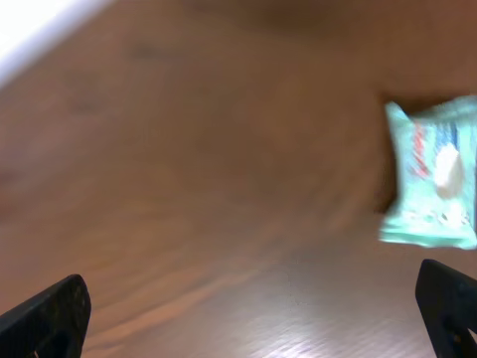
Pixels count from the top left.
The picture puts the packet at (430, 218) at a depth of 282mm.
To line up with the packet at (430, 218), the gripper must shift right.
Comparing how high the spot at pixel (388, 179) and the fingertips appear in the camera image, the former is higher.
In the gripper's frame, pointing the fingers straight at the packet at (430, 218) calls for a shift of 164mm right and 79mm down.
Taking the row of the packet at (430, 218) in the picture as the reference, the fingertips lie below it.
